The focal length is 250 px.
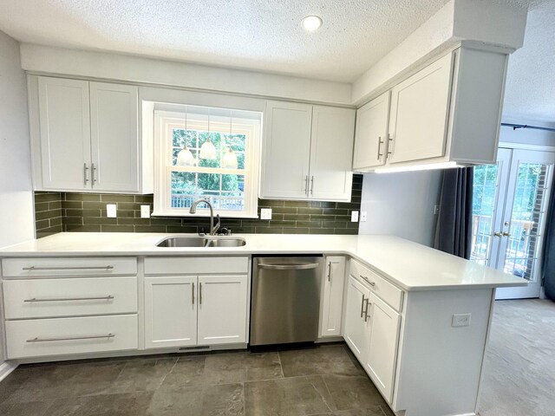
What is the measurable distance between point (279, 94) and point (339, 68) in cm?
54

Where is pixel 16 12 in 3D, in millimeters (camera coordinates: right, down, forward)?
(-1604, -1204, 1545)

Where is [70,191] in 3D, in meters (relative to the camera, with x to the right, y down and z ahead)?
(-1.75, -0.14, 2.13)

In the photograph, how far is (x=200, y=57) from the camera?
201 cm

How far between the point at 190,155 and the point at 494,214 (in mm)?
3812

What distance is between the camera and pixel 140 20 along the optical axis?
1.58 m

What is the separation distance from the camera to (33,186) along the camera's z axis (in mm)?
2002

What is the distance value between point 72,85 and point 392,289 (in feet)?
9.21

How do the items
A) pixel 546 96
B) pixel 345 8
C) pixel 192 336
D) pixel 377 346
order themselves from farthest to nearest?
pixel 546 96 → pixel 192 336 → pixel 377 346 → pixel 345 8

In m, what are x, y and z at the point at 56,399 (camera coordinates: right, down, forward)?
(-1.40, 1.22, 1.59)

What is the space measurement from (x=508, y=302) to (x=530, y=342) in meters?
1.14

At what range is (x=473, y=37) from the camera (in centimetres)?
133

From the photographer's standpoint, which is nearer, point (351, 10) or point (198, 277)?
point (351, 10)

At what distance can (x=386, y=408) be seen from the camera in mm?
1643

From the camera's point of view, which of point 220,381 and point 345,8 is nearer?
point 345,8

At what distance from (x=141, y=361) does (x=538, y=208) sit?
16.3 ft

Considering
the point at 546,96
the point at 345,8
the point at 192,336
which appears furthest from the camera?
the point at 546,96

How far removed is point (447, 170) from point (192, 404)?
3.19 meters

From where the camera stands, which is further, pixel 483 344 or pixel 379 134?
pixel 379 134

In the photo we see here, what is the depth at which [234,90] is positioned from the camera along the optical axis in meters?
2.19

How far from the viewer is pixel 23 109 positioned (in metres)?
1.93

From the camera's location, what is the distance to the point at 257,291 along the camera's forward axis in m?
2.06

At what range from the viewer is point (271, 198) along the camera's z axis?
7.81ft
